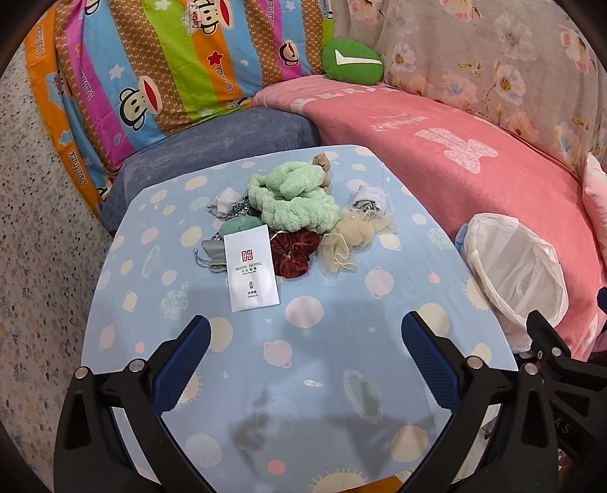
1. Can the hand, opened 9 centimetres, get around the red scrunchie?
yep
